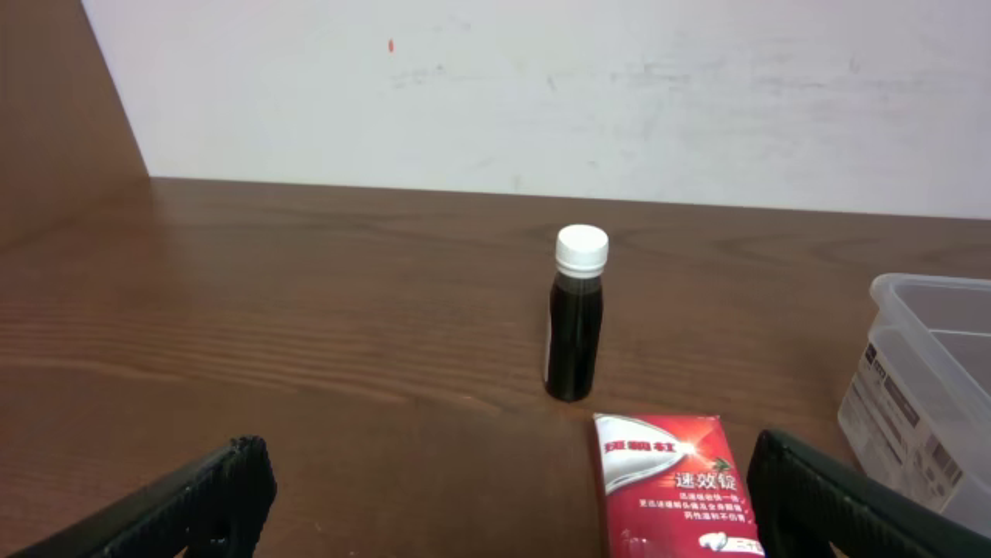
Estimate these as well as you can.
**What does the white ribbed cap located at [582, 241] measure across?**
1.1 in

